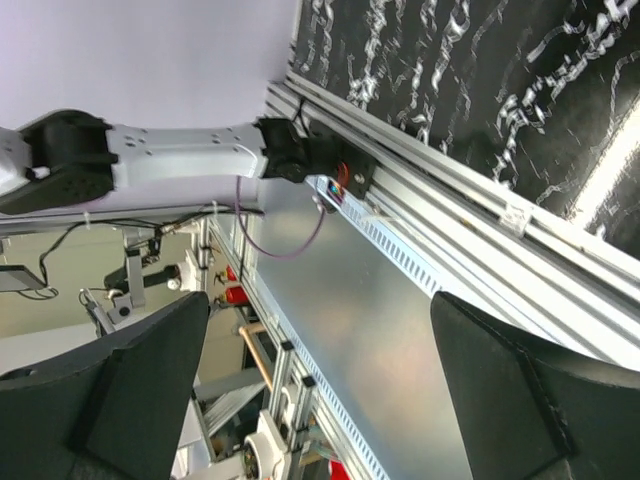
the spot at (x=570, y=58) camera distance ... 338 mm.
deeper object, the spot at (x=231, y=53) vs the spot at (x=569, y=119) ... The spot at (x=231, y=53).
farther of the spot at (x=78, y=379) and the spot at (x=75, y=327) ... The spot at (x=75, y=327).
